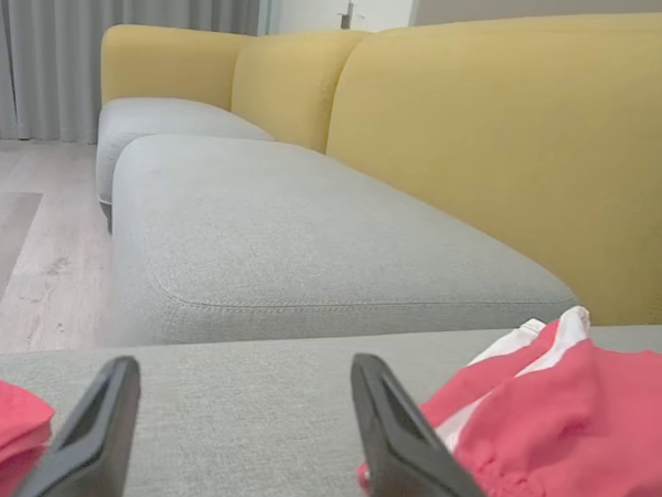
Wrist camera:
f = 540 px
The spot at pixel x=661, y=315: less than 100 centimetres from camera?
Yes
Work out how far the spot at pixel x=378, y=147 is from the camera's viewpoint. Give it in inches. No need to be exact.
53 inches
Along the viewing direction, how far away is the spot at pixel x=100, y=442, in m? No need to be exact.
0.07 metres
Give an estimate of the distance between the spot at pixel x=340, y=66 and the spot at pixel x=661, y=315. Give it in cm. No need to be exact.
116 centimetres
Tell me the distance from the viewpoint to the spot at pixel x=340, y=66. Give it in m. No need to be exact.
1.64 metres
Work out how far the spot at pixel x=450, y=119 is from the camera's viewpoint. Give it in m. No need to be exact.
1.11 metres
